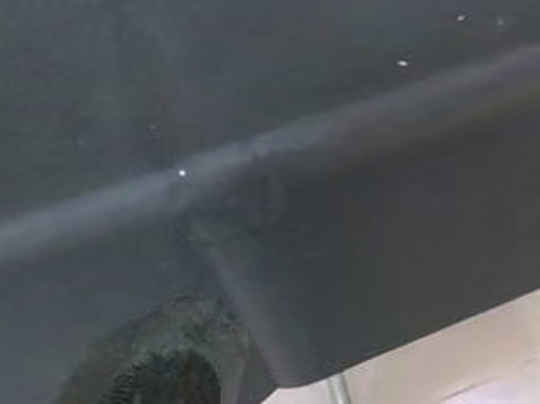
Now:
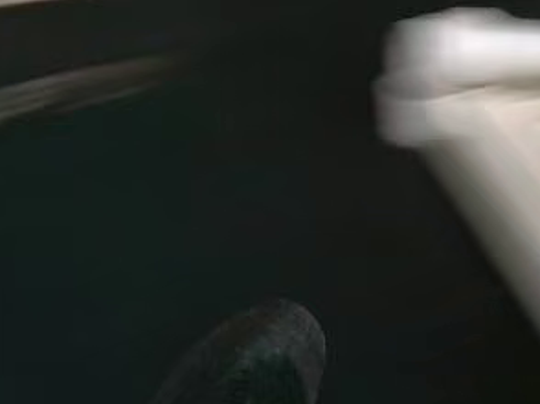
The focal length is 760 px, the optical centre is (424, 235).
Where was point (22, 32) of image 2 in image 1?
out of view
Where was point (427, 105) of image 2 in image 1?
out of view
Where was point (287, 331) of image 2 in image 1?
on the gripper
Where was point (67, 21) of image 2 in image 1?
out of view
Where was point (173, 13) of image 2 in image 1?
out of view
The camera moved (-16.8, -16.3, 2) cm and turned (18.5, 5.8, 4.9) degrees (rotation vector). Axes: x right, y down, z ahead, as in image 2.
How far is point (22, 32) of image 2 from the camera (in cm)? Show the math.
Match in image 1: out of view, so can't triangulate
Estimated depth ≈ 81.0 cm
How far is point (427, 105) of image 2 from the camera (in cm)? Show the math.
Match in image 1: out of view, so can't triangulate
Estimated depth ≈ 49.8 cm
